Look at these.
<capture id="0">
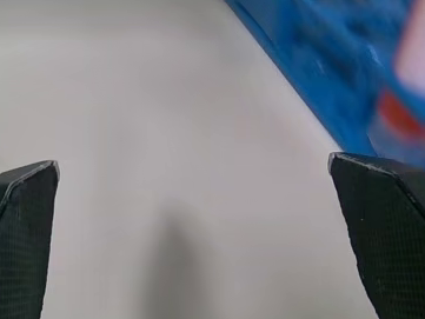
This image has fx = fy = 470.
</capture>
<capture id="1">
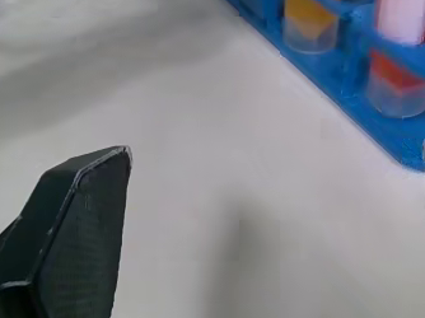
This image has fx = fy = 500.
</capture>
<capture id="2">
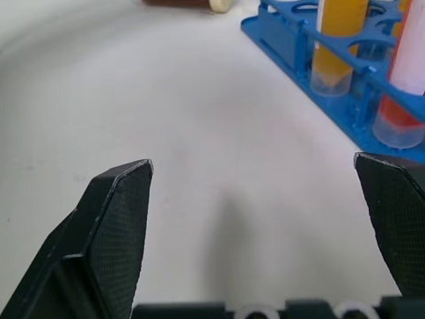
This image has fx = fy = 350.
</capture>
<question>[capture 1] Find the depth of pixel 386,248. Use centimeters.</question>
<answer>Pixel 386,248 has a depth from the camera of 16.2 centimeters.</answer>
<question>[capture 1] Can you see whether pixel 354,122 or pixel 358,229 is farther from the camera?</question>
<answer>Of pixel 354,122 and pixel 358,229, the camera is farther from pixel 354,122.</answer>
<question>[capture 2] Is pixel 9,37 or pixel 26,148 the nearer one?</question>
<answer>Between pixel 9,37 and pixel 26,148, the lens is nearest to pixel 26,148.</answer>
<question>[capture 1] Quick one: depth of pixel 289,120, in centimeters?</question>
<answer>In camera coordinates, pixel 289,120 has a depth of 21.7 centimeters.</answer>
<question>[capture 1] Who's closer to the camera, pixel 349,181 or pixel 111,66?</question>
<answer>Looking at pixel 349,181 and pixel 111,66, the camera sits closer to pixel 349,181.</answer>
